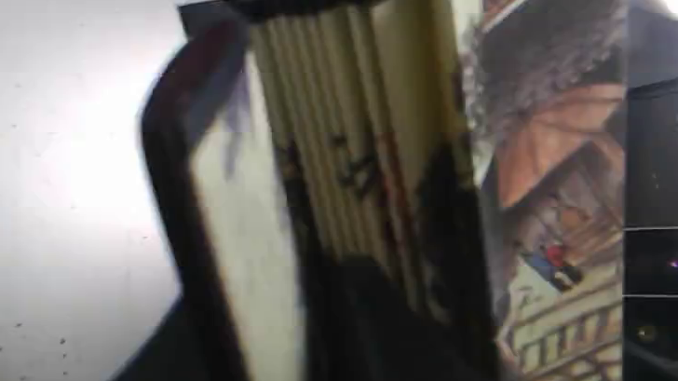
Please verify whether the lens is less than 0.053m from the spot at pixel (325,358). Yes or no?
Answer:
No
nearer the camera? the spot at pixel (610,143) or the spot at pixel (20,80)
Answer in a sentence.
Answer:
The spot at pixel (610,143) is nearer.
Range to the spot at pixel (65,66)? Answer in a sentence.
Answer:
It's roughly 0.240m from the lens.
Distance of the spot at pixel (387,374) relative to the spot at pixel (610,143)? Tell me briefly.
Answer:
Somewhere around 0.063m.
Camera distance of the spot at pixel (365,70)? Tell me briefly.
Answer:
0.111m, roughly.
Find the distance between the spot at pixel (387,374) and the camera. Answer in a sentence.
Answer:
It's 0.086m away.
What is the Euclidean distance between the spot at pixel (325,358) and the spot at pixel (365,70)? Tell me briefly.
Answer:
Roughly 0.037m in a straight line.
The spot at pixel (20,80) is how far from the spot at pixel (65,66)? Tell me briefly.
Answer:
Approximately 0.027m.
